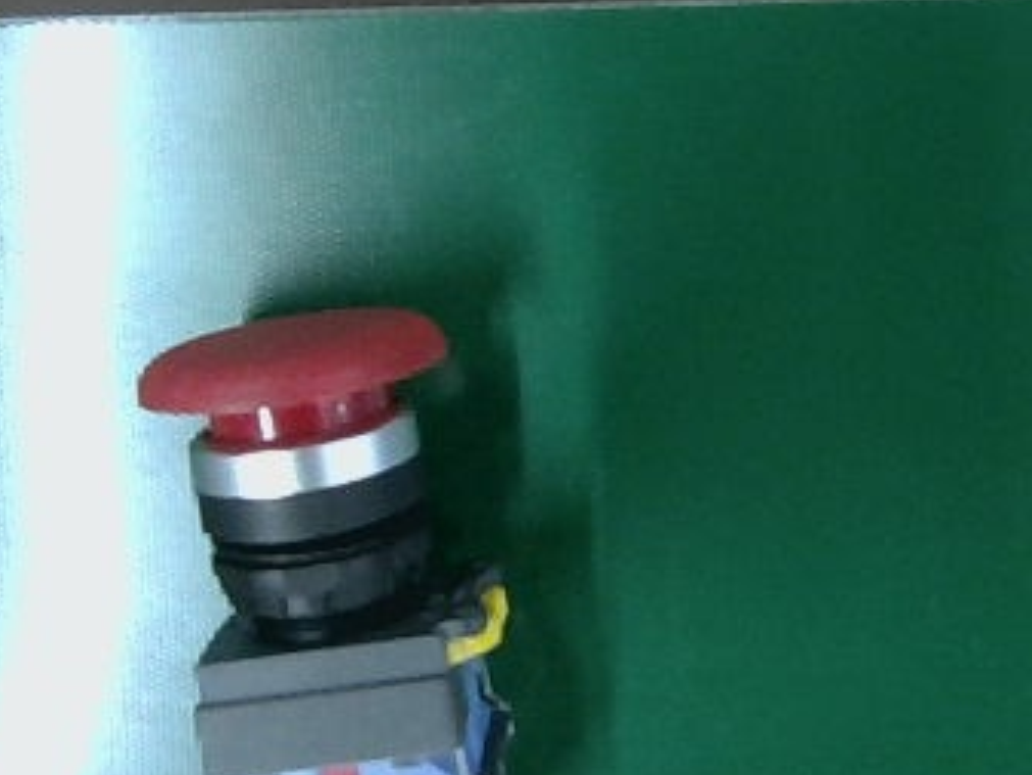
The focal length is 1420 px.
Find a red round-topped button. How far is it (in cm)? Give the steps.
Location: (289, 378)
Edge pixels: (142, 401), (439, 359)
Span in the image = sqrt((439 - 142)^2 + (401 - 359)^2) = 300 px
Physical span ≈ 3.8 cm
Distance from the camera = focal length * physical span / span in the image = 1420 * 3.8 / 300 = 18.0 cm
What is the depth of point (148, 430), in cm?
20.4
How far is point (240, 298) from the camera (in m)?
0.200
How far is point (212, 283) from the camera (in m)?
0.200
